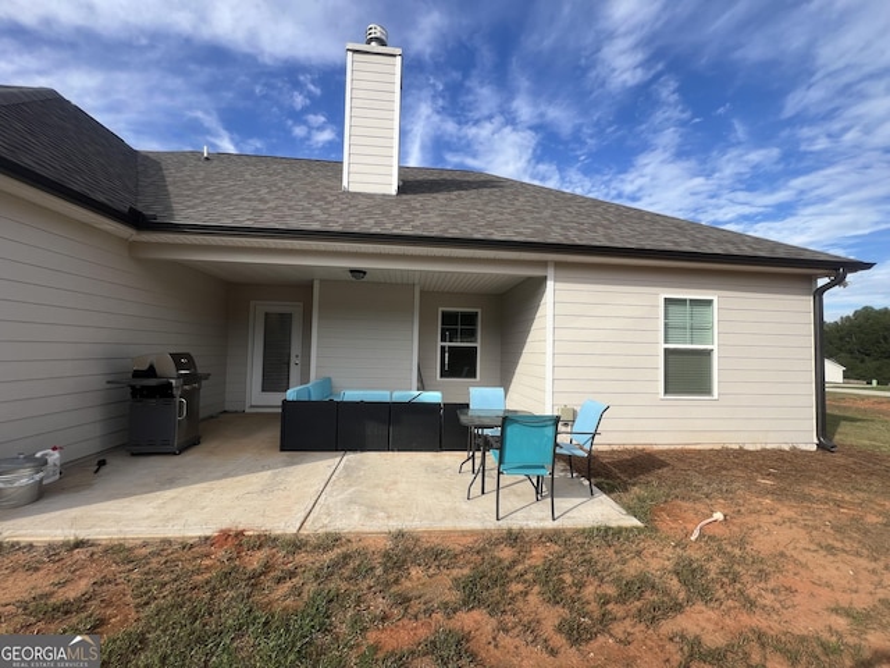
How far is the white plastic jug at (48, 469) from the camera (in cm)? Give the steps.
Edge pixels: (48, 448), (48, 484)
Actual span ≈ 33.5 cm
Span in the image = 484 - 448 = 36 px
Focal length ≈ 390 px
Depth = focal length · actual span / span in the image = 390 · 33.5 / 36 = 362.9 cm
